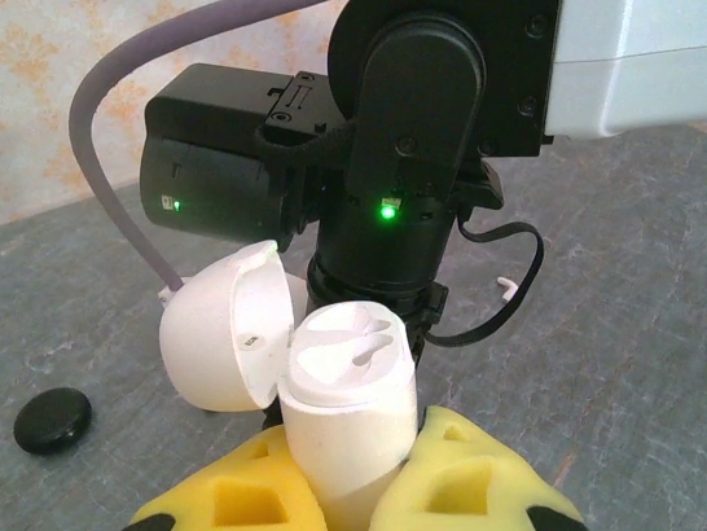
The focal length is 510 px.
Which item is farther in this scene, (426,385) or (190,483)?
(426,385)

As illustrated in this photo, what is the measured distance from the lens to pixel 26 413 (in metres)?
0.351

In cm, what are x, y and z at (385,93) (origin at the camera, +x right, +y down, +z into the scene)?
(0.9, -4.9, 14.5)

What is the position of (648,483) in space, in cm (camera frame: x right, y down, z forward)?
(19.4, 14.3, 33.6)

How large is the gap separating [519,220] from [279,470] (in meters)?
0.516

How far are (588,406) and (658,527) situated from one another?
3.42 inches

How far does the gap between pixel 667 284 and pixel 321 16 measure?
0.496 metres

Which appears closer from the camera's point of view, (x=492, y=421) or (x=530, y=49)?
(x=530, y=49)

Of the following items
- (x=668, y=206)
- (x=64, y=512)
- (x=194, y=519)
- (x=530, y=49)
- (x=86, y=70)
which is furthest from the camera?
(x=668, y=206)

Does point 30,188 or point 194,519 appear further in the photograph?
point 30,188

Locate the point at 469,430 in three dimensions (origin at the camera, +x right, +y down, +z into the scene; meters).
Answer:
(0.018, 0.026, 0.081)

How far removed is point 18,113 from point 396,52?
1.707 ft

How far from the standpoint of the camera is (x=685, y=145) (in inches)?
26.20

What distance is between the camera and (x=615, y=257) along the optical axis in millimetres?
503

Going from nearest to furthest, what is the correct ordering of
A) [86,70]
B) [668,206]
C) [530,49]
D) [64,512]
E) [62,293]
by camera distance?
[530,49] → [64,512] → [62,293] → [86,70] → [668,206]

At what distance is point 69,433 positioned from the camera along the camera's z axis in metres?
0.344

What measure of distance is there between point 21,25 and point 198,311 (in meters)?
0.547

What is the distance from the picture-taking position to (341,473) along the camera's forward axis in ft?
0.230

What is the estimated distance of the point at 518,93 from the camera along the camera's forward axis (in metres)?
0.149

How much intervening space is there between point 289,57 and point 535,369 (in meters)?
0.476

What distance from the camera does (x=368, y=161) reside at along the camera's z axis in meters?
0.162

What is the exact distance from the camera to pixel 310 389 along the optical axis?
0.230ft

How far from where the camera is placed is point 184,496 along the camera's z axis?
2.58 inches
